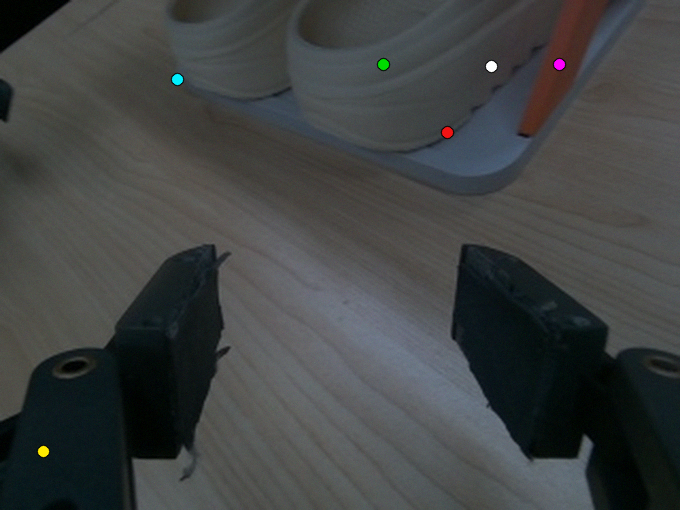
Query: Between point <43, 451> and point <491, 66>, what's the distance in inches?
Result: roughly 8.5 inches
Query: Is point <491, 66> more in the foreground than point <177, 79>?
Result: yes
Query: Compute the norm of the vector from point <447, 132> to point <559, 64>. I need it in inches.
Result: Somewhere around 1.9 inches.
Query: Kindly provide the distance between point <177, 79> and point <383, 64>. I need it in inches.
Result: 8.0 inches or so.
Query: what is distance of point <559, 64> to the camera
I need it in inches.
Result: Approximately 7.3 inches.
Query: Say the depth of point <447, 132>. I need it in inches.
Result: I'd estimate 8.4 inches.
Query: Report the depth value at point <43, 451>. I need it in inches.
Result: Approximately 2.0 inches.
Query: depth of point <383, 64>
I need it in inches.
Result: It's 7.1 inches away.
